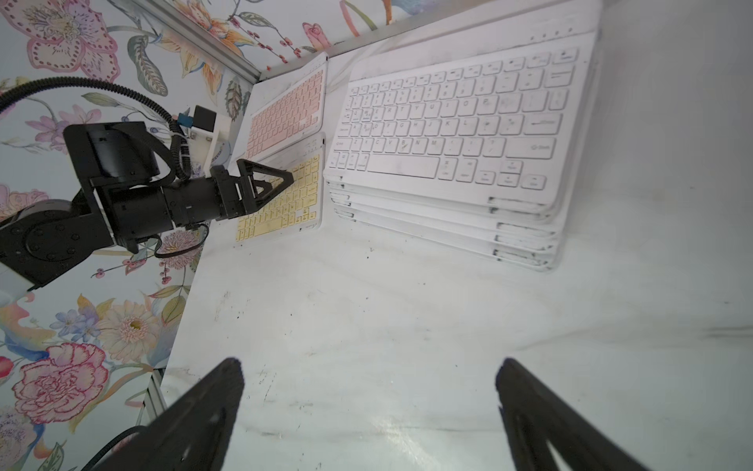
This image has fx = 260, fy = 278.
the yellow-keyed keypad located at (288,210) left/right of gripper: Left.
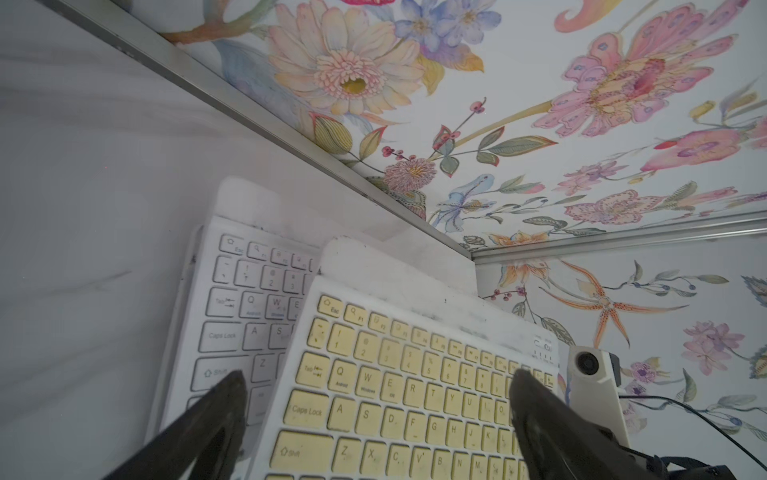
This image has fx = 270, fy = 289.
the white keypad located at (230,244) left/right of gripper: Left.
